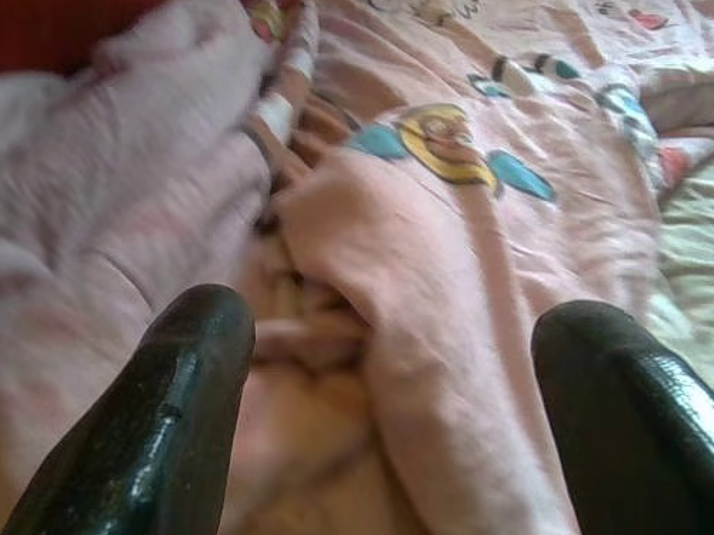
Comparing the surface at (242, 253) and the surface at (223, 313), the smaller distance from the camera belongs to the surface at (223, 313).
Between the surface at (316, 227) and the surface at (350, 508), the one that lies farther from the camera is the surface at (316, 227).
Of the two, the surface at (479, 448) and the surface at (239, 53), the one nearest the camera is the surface at (479, 448).
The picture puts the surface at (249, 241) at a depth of 304 millimetres.
